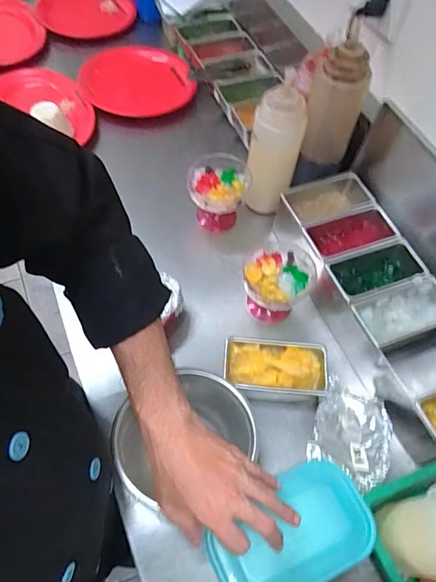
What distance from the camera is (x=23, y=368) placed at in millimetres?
290

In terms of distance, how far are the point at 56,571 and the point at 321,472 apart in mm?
281

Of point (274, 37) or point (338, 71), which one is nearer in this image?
point (338, 71)

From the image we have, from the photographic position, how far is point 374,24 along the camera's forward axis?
699mm

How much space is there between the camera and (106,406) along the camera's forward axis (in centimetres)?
56.8

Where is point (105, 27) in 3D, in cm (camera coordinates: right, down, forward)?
(-29.6, -65.2, 118.2)

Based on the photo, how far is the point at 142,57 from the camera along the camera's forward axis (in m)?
0.98

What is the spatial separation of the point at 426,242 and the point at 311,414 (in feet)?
1.08

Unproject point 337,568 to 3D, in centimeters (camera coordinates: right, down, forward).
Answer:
(11.9, 28.4, 38.7)

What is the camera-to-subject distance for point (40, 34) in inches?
42.66

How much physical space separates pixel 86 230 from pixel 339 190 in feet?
1.65

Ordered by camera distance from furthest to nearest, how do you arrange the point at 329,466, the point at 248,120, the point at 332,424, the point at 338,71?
the point at 248,120 > the point at 338,71 > the point at 332,424 > the point at 329,466

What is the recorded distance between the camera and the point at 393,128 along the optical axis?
0.69m

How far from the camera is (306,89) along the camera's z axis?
71.9 cm

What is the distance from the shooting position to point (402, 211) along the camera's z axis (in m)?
0.71

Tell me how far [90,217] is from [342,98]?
454 mm

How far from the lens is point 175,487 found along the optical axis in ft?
1.18

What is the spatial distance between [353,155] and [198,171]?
255 millimetres

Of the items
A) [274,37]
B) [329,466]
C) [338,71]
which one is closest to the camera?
[329,466]

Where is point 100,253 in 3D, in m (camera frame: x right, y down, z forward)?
(-0.109, -0.027, 0.385)

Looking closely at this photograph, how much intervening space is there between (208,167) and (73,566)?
2.023 feet

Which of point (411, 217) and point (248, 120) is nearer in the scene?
point (411, 217)

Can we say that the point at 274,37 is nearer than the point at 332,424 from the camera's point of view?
No
